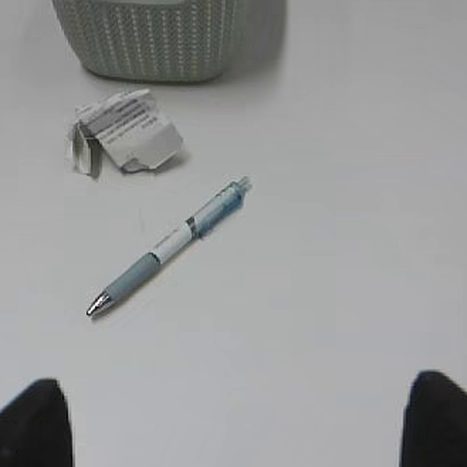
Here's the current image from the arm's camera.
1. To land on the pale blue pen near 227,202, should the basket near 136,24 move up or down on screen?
down
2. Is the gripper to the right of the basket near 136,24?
yes
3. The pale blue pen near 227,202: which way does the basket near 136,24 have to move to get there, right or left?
right
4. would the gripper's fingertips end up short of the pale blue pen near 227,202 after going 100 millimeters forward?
yes
